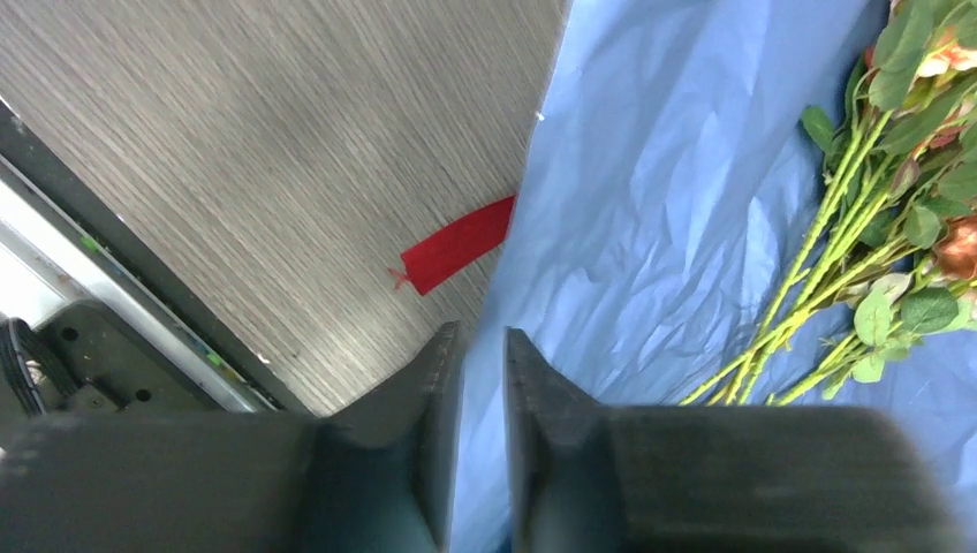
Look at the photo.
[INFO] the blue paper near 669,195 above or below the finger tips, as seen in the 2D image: Above
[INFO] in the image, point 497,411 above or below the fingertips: Below
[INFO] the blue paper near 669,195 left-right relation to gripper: Right
